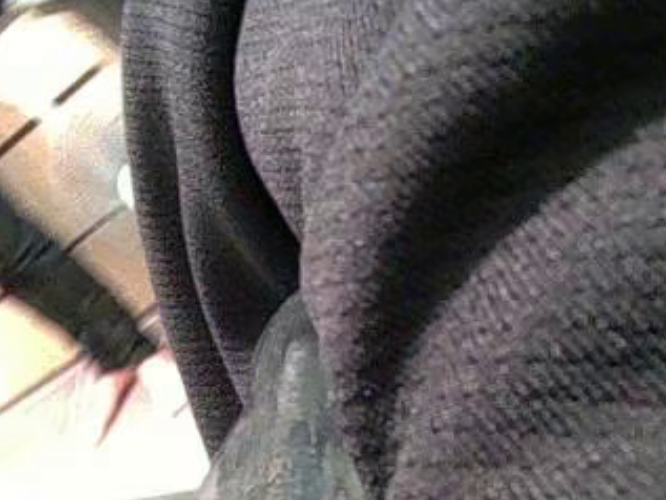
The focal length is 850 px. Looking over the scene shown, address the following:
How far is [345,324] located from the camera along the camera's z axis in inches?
2.26

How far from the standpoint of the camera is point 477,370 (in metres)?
0.05

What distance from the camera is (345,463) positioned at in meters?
0.06

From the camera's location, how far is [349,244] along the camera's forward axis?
0.186 feet

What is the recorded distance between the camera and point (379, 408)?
0.190 feet

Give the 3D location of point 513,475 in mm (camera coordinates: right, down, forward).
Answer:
(11, 14, 52)

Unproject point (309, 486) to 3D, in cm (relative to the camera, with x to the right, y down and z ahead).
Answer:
(-0.2, 1.7, 6.1)

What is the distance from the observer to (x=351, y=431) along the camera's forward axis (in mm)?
59

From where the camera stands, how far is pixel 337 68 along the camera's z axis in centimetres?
6.7

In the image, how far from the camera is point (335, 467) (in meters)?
0.06

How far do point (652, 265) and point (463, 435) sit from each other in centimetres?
1.6

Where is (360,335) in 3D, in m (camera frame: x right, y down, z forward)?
(0.002, 0.006, 0.057)

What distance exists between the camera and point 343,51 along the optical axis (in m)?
0.07
